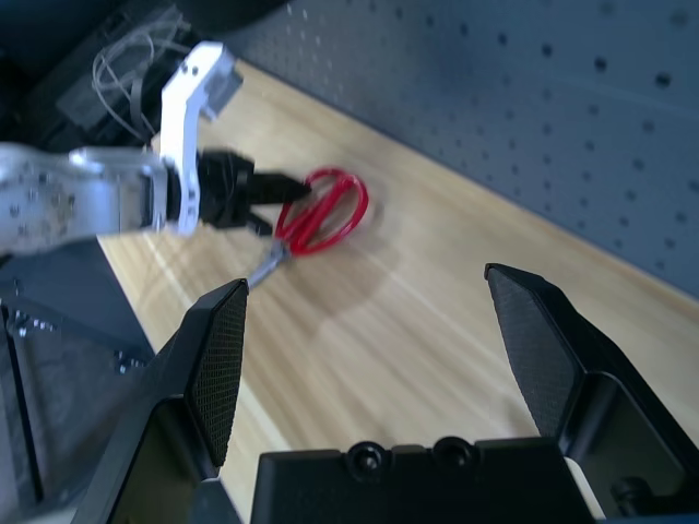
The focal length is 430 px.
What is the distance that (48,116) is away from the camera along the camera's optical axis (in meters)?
1.104

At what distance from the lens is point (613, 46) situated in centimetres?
16.8

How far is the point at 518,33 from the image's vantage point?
0.198 m

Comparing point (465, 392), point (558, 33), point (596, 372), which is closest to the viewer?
point (596, 372)

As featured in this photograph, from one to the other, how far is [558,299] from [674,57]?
0.396 feet

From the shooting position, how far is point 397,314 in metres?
0.316

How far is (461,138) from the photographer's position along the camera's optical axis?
0.998ft

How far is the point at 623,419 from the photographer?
76mm

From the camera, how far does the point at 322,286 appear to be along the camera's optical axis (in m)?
0.351

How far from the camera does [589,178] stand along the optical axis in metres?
0.236

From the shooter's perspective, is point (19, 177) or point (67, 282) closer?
point (19, 177)

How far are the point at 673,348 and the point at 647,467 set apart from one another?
0.218 metres

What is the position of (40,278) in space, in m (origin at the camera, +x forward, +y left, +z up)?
(0.859, 0.611, -0.034)

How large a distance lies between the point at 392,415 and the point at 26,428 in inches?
57.28

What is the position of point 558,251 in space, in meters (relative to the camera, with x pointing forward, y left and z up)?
(0.293, -0.146, 0.007)

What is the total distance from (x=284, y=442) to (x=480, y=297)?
0.169 metres

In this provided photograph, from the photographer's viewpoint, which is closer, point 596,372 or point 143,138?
point 596,372

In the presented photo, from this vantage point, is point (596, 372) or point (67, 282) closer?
point (596, 372)

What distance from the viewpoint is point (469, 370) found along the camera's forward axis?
27.9 cm

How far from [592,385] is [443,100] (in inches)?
9.55

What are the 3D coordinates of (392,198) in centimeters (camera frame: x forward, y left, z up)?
(36.8, -4.1, 5.4)

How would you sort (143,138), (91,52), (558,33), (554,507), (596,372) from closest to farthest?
(554,507) < (596,372) < (558,33) < (143,138) < (91,52)

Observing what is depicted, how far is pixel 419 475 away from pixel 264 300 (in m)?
0.313
